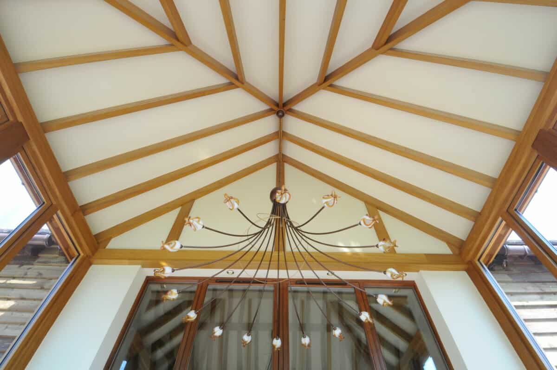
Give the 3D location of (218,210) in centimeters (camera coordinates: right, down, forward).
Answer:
(-92, 39, 439)

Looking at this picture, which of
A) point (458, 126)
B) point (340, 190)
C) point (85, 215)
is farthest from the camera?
point (340, 190)

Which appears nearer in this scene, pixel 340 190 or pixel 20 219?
pixel 20 219

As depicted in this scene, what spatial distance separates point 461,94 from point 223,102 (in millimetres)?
2612

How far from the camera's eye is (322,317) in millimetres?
3346

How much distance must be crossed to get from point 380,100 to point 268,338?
293 cm

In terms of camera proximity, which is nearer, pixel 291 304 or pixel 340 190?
pixel 291 304

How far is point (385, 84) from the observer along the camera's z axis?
3.10 meters

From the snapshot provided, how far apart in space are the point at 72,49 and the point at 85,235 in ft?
6.82

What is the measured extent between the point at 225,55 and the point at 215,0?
621 mm

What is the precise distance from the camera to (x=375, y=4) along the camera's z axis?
2.56 metres

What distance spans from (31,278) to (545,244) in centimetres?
490

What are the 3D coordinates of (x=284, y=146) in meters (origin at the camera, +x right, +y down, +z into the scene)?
(0.11, -0.67, 4.93)

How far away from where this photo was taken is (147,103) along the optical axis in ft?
10.1

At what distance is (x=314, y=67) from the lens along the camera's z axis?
334 cm

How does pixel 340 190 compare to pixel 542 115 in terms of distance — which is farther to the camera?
pixel 340 190

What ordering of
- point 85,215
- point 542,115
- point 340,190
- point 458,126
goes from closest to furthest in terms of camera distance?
point 542,115
point 458,126
point 85,215
point 340,190

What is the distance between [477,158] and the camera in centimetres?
305

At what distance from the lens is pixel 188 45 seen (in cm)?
292

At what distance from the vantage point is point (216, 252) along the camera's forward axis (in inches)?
144

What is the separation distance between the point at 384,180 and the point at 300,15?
92.5 inches

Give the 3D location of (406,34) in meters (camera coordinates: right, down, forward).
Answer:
(1.16, -1.36, 2.61)

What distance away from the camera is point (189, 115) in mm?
3541
